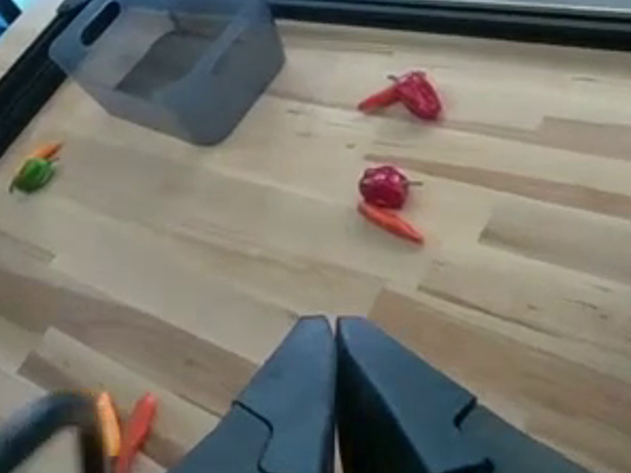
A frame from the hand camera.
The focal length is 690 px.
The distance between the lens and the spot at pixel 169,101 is 22.0 in.
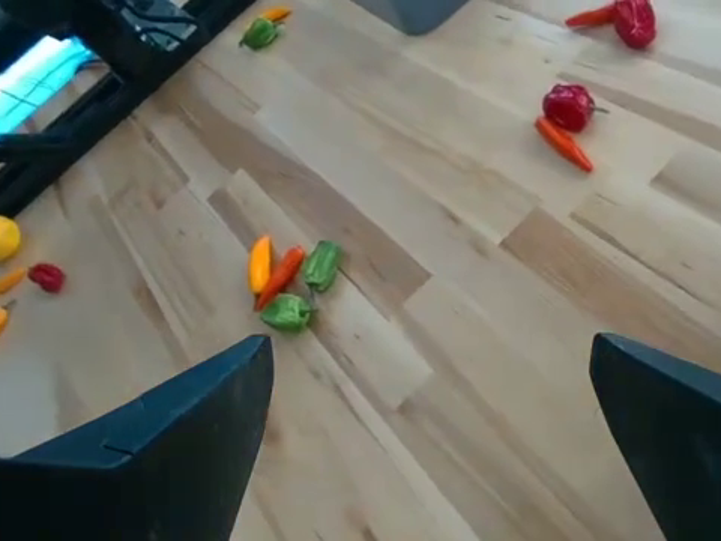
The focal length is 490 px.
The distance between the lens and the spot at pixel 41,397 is 17.1 in.
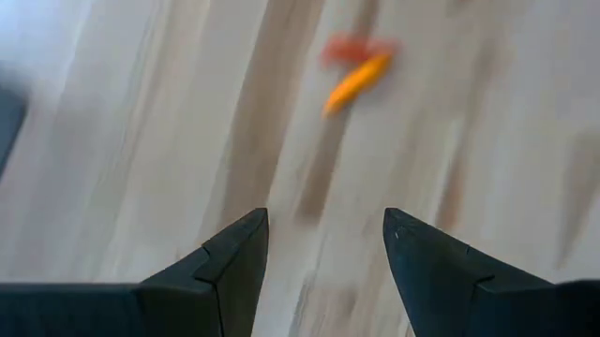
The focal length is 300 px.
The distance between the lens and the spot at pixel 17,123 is 9.0 in.
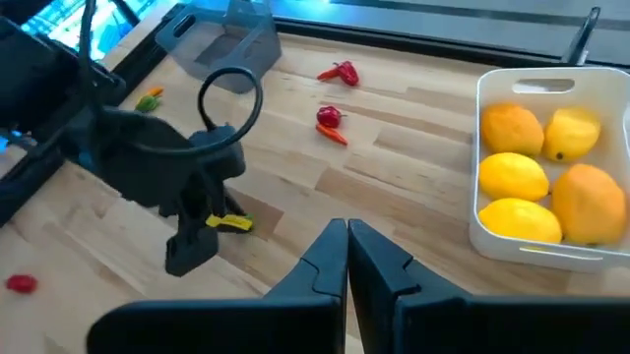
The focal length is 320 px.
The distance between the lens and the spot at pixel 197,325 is 1.4 in.
